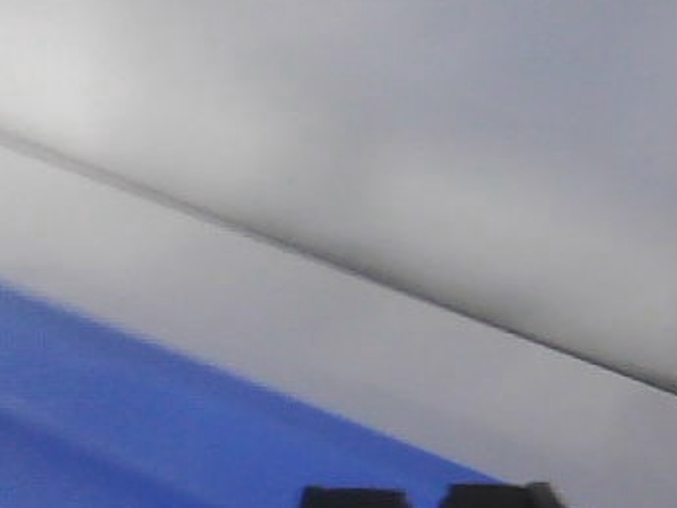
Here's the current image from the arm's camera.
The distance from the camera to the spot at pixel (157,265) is 41.9 cm.
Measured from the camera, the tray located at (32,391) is 33.1 cm away.
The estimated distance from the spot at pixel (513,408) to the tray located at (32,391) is 16.5 cm.
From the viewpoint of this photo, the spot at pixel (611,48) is 31.6 cm away.
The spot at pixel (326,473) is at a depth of 28.4 cm.
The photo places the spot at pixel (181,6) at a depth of 40.7 cm.
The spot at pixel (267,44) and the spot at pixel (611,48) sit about 14.1 cm from each other.
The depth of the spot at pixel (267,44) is 39.3 cm.
